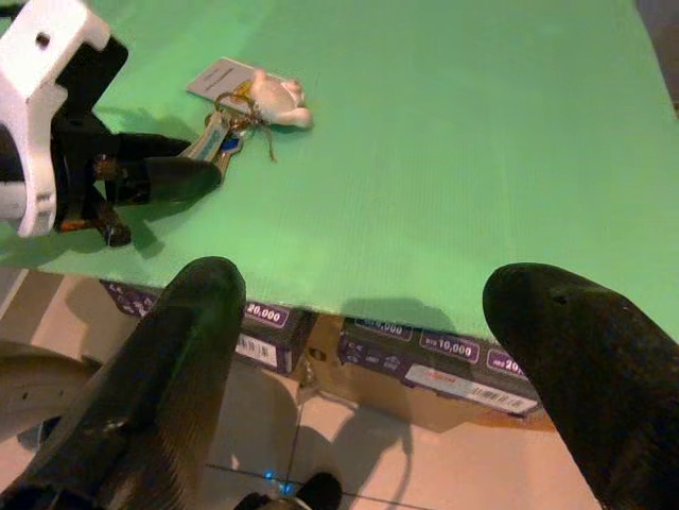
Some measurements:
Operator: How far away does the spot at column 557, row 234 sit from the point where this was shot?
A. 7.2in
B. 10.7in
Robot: B
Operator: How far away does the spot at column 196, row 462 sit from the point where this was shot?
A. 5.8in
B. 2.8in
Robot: B
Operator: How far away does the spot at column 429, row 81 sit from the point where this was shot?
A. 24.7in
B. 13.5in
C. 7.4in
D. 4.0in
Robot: B
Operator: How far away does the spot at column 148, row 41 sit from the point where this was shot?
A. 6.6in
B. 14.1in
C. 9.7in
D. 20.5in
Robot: B
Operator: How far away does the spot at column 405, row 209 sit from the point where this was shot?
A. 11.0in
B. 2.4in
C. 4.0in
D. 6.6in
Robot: A
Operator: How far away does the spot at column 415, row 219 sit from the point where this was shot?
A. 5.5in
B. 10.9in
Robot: B
